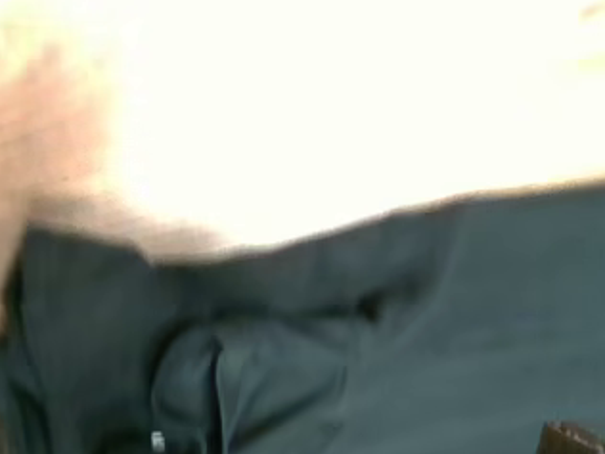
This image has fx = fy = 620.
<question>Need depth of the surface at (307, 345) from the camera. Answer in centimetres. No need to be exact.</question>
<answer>I'd estimate 33 centimetres.</answer>
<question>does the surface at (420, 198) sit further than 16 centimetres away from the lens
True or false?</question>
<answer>True</answer>
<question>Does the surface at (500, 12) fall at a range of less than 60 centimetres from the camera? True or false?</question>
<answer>True</answer>
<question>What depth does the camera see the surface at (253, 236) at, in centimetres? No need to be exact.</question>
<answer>Somewhere near 33 centimetres.</answer>
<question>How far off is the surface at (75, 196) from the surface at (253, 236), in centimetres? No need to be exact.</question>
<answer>They're about 9 centimetres apart.</answer>
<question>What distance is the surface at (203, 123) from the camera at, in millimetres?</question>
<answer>Approximately 315 millimetres.</answer>
